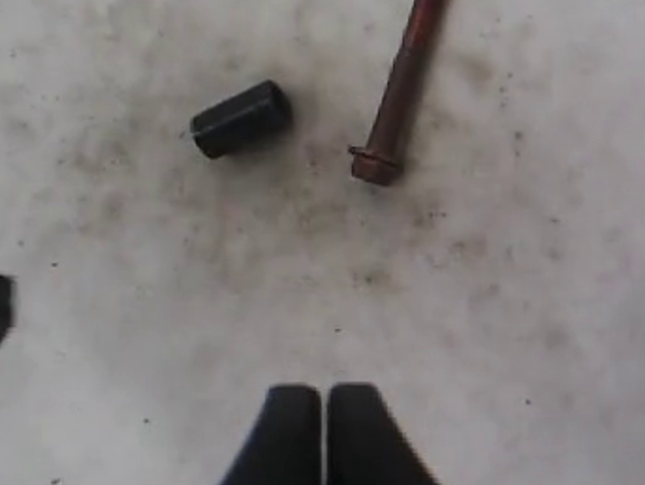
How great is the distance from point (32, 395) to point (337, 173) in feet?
0.519

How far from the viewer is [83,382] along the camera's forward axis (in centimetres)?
37.1

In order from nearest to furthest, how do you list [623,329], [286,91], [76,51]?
[623,329], [286,91], [76,51]

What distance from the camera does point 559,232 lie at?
0.992 ft

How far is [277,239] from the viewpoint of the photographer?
341mm

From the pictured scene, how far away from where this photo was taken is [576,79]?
0.302 meters

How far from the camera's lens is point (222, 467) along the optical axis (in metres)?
0.346

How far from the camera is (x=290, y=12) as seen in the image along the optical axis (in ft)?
1.126

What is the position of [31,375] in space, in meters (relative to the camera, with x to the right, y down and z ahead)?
(-0.119, 0.054, 0.381)

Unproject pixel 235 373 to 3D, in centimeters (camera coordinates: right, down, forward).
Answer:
(-3.2, 4.8, 34.6)

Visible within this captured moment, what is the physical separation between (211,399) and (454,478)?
95mm

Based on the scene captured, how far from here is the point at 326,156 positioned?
1.100 feet

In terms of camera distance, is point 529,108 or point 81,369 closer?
point 529,108

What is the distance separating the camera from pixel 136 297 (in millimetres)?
364

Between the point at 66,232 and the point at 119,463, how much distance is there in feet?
0.310

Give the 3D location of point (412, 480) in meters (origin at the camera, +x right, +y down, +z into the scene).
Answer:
(0.009, 0.023, 0.093)

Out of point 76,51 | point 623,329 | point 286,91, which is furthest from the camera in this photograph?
point 76,51

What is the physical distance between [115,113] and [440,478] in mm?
189

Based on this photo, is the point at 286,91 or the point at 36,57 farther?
the point at 36,57

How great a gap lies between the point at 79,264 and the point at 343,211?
116 millimetres

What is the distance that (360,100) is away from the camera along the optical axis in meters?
0.331

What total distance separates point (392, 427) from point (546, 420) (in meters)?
0.213

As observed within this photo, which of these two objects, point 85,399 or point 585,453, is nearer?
point 585,453
